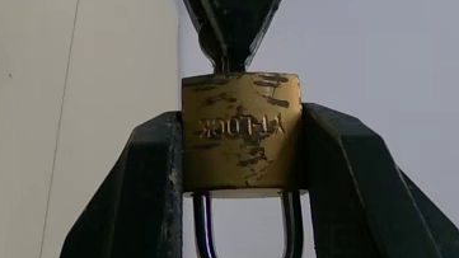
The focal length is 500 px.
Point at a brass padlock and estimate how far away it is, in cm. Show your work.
Pixel: (240, 132)
Edges: (241, 72), (243, 189)
Size in pixels = √((243 − 241)² + (189 − 72)²) = 117 px
Real size ≈ 2.2 cm
Distance from the camera = focal length × real size / size in pixels = 500 × 2.2 / 117 = 9.4 cm
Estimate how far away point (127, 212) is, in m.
0.07
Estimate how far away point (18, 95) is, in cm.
32.7
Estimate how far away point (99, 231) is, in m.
0.07
